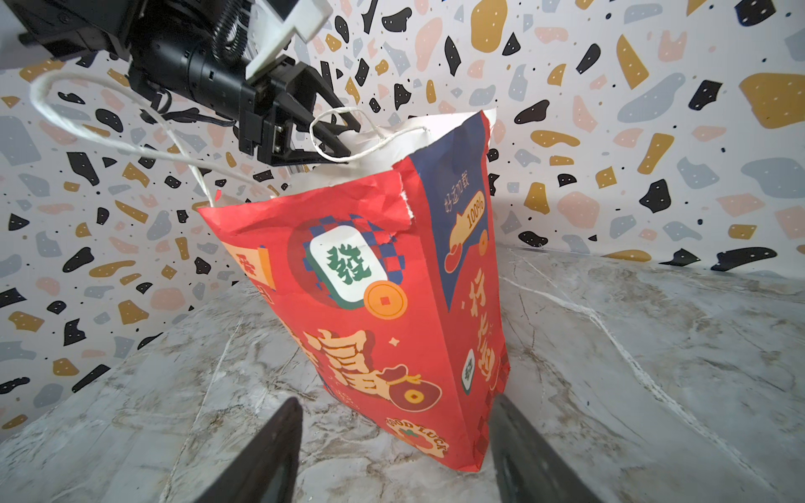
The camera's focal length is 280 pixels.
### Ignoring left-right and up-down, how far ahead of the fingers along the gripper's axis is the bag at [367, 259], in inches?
2.7in.

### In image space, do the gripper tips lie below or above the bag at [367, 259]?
Below.

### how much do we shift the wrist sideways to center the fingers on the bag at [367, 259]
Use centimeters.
1.3cm to the left.

